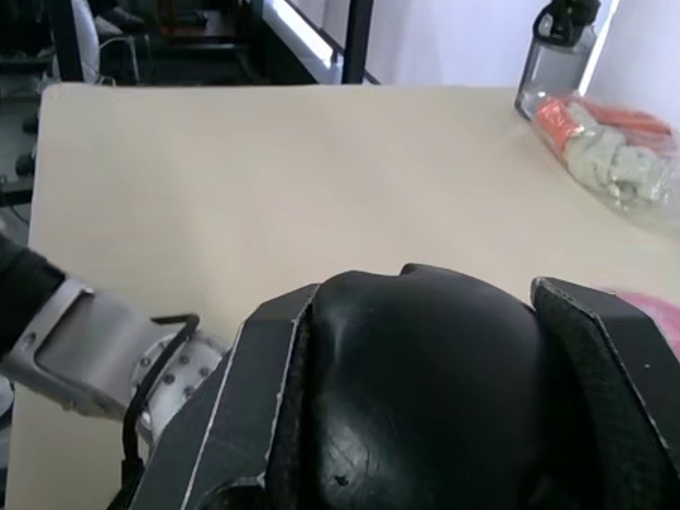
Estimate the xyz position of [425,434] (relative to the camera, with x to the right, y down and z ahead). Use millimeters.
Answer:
(10, 21, 66)

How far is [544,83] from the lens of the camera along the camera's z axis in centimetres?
82.8

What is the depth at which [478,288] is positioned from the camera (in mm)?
85

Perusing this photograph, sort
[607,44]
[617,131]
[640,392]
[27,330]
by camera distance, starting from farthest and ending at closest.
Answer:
[607,44], [617,131], [27,330], [640,392]

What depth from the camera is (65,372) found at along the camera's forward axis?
11.63 inches

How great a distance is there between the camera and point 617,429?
0.207 ft

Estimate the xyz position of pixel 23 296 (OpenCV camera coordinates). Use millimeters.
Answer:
(-157, 21, 294)

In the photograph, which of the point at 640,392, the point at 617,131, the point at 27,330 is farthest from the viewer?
the point at 617,131

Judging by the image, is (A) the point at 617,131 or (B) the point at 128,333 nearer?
(B) the point at 128,333

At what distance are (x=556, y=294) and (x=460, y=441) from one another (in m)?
0.030

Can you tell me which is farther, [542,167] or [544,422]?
[542,167]

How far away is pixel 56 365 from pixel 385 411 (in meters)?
0.273

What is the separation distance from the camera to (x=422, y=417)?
2.64 inches

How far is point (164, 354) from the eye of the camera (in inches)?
11.81

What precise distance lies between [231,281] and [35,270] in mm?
210

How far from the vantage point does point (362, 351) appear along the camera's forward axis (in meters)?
0.073

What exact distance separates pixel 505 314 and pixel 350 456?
30 mm

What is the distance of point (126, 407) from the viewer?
29.9 cm

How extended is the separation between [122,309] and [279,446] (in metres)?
0.281

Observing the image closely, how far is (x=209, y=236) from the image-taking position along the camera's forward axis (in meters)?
0.550

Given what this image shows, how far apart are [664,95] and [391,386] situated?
39.15 inches

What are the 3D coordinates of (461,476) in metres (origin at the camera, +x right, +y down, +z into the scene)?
(0.014, 0.025, 0.064)

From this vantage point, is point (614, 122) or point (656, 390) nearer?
point (656, 390)
